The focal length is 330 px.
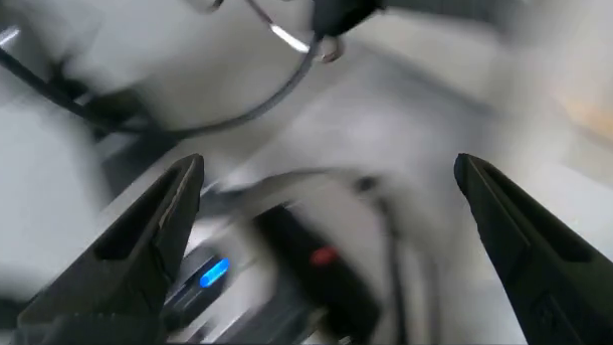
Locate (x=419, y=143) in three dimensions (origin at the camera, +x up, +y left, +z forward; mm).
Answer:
(78, -305, 880)

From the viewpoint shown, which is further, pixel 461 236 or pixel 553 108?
pixel 461 236

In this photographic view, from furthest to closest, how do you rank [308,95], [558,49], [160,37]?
[308,95]
[160,37]
[558,49]

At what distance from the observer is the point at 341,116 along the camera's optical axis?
1024 millimetres

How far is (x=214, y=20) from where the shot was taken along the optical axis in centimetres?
68.5

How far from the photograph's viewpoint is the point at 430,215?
780 mm

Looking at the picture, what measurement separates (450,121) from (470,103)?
9.6cm

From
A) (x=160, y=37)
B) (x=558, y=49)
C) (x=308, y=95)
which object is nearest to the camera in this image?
(x=558, y=49)

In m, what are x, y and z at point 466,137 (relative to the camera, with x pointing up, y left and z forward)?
(0.080, -0.364, 0.739)

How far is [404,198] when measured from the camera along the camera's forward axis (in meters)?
0.829

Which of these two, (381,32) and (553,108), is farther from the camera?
(381,32)

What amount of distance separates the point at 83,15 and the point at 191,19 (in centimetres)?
18.4

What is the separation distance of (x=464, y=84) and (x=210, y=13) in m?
0.527

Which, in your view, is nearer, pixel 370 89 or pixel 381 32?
pixel 381 32

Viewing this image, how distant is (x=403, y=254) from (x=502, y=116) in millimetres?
366

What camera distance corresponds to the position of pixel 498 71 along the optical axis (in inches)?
21.25

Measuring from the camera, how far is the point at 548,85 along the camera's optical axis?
484mm

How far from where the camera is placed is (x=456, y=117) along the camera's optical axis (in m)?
0.717

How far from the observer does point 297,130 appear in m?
1.042

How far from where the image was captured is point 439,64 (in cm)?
64.5

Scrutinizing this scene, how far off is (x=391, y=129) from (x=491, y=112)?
0.334 meters

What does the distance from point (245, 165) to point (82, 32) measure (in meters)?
0.528

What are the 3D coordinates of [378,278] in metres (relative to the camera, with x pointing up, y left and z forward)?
(-0.242, -0.166, 0.753)
